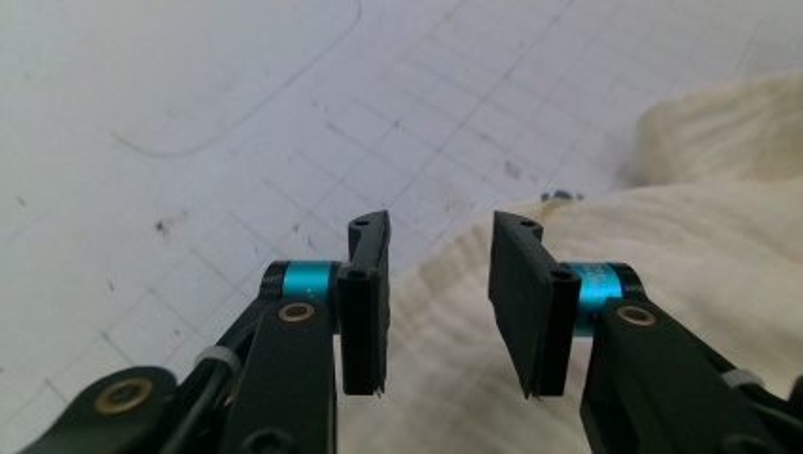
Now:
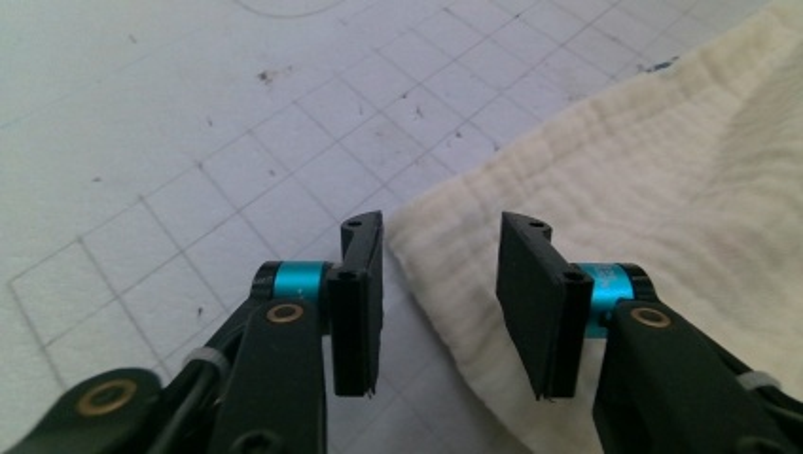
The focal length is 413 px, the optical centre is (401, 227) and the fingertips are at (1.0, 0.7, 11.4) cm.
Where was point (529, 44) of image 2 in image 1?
[408, 154]
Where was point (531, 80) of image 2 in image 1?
[411, 193]
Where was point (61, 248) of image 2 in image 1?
out of view
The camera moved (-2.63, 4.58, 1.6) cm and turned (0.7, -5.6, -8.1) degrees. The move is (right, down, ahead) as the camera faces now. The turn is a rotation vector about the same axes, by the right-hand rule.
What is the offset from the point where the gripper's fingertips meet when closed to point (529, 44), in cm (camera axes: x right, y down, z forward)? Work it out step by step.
Match in image 1: (408, 154)
Lens distortion: small
Corrected for the turn = (408, 154) rotated by (-0.7, 5.6, 8.1) degrees = (458, 163)
Disparity in y = 163 - 44 = 119 px
Pixels from centre = 163 - 227 = -64 px
Depth = (focal length × move down - pixels from centre × move ahead) / disparity = (413 × 4.58 - (-64) × 1.6) / 119 = (1891.54 - (-102.4)) / 119 = 1993.94 / 119 = 16.8 cm
Right of the camera = (x - centre x) × depth / focal length = (529 - 401) × 16.8 / 413 = 5.2 cm
Down from the camera = (y - centre y) × depth / focal length = (44 - 227) × 16.8 / 413 = -7.4 cm
Offset = (right, down, depth) - fingertips = (5.2, -7.4, 16.8) - (1.0, 0.7, 11.4) = (4.2, -8.1, 5.4) cm
Between the fingers? no
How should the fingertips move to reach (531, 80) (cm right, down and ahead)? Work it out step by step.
Match in image 1: (411, 193)
Lens distortion: small
Corrected for the turn = (411, 193) rotated by (-0.7, 5.6, 8.1) degrees = (456, 202)
Disparity in y = 202 - 80 = 122 px
Pixels from centre = 202 - 227 = -25 px
Depth = (focal length × move down - pixels from centre × move ahead) / disparity = (413 × 4.58 - (-25) × 1.6) / 122 = (1891.54 - (-40)) / 122 = 1931.54 / 122 = 15.8 cm
Right of the camera = (x - centre x) × depth / focal length = (531 - 401) × 15.8 / 413 = 5.0 cm
Down from the camera = (y - centre y) × depth / focal length = (80 - 227) × 15.8 / 413 = -5.6 cm
Offset = (right, down, depth) - fingertips = (5.0, -5.6, 15.8) - (1.0, 0.7, 11.4) = (4.0, -6.3, 4.4) cm
Between the fingers? no
